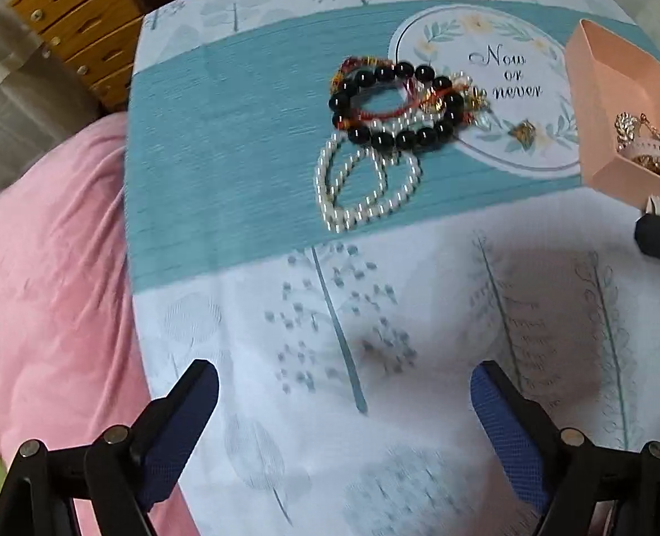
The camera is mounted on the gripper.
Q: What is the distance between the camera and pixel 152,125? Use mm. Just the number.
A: 252
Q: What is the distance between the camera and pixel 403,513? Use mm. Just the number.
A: 176
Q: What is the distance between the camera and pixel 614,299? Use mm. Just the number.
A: 187
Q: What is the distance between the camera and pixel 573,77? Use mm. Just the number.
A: 218
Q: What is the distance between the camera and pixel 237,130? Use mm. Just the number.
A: 240
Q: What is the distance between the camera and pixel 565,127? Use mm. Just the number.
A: 217
